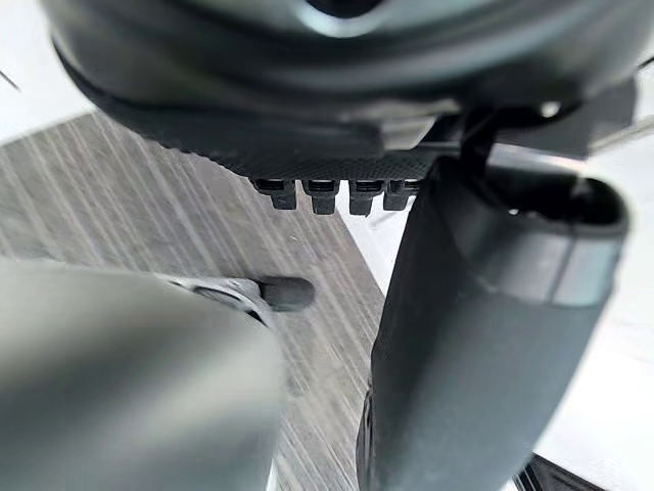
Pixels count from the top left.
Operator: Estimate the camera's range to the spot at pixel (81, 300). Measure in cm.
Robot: 10.6cm or so.
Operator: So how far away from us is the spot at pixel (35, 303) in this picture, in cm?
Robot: 10.1cm.
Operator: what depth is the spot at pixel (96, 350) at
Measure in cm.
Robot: About 9.1cm from the camera.
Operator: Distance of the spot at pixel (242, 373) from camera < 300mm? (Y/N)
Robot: Y.
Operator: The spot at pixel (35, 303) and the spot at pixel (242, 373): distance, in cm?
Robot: Roughly 8.0cm in a straight line.
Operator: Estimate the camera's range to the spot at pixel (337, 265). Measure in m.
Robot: I'd estimate 0.644m.
